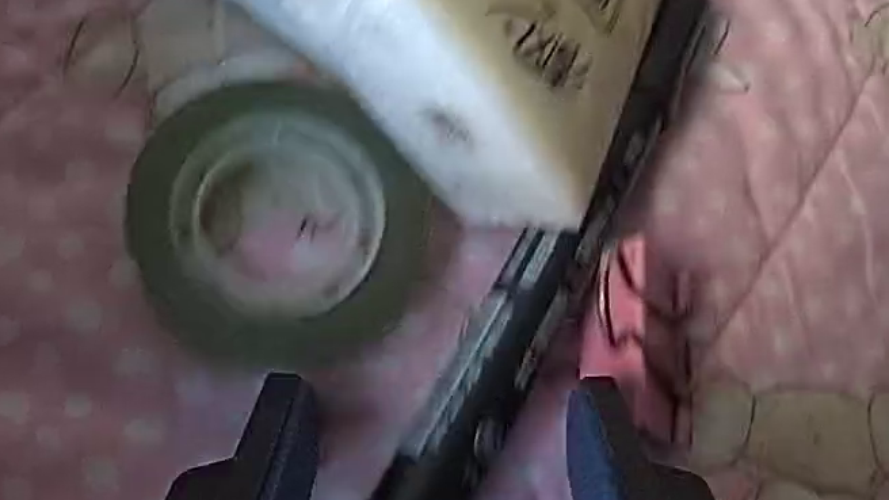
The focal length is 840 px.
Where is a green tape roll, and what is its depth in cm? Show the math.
Position in the image: (278, 222)
Opposite edges: (125, 225), (427, 225)
Size in the image = 427 - 125 = 302 px
True size ~ 4.8 cm
Depth = focal length * true size / size in the image = 840 * 4.8 / 302 = 13.4 cm
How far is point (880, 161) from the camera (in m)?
0.172
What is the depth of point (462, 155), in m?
0.125
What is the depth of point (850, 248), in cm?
16.0
